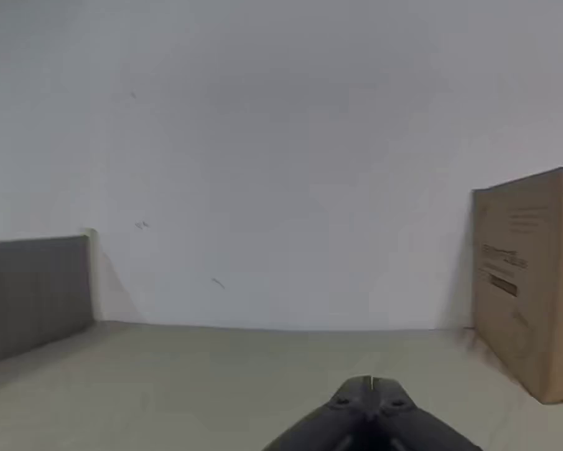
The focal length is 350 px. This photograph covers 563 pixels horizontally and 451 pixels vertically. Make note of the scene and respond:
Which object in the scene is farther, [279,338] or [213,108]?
[213,108]

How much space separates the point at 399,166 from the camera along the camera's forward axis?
117.6 cm

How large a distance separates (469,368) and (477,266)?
1.408 ft

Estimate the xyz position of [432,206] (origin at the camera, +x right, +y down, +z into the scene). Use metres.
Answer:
(0.523, -0.069, 1.150)

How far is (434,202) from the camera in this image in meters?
1.149

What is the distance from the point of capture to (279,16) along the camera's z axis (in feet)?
4.194

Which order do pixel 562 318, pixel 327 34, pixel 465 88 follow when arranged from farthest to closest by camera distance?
1. pixel 327 34
2. pixel 465 88
3. pixel 562 318

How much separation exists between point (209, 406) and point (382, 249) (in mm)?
777

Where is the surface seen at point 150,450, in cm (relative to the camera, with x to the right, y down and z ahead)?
(-25.0, 37.7, 51.9)

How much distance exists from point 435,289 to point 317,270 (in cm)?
42.7

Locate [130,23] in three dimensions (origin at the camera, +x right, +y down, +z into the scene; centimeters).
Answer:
(-76.4, -92.5, 143.9)

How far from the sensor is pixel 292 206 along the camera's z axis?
1.260 metres

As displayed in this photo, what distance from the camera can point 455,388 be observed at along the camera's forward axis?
671mm

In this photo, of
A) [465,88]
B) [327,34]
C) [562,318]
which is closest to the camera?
[562,318]

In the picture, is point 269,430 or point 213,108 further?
point 213,108

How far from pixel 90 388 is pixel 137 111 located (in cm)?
108.8

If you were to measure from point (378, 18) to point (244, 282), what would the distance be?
1.127 m

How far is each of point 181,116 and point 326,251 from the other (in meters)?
0.780

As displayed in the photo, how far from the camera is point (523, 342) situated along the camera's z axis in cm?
66.0

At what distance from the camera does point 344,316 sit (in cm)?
121.8

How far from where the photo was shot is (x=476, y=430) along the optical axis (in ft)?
1.621

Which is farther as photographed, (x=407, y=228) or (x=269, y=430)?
(x=407, y=228)

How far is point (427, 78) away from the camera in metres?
1.148
